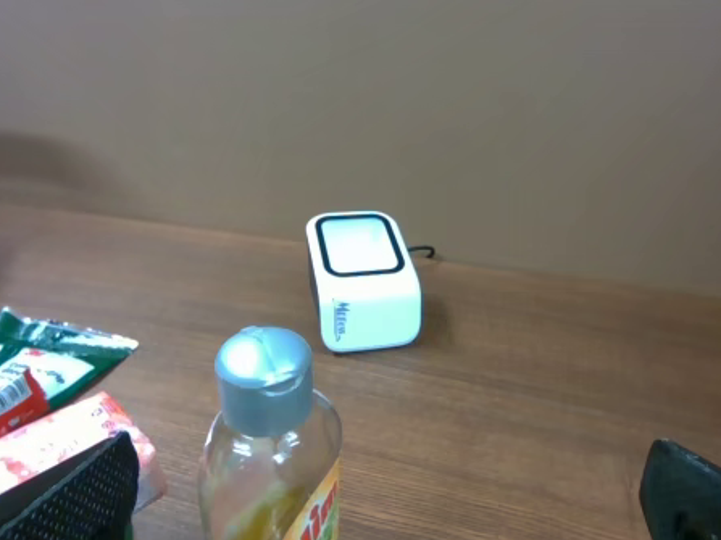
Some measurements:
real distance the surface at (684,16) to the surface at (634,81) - 7 centimeters
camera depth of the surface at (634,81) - 50 centimeters
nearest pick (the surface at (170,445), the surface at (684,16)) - The surface at (170,445)
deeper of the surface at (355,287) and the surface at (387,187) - The surface at (387,187)
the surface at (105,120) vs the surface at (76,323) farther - The surface at (105,120)
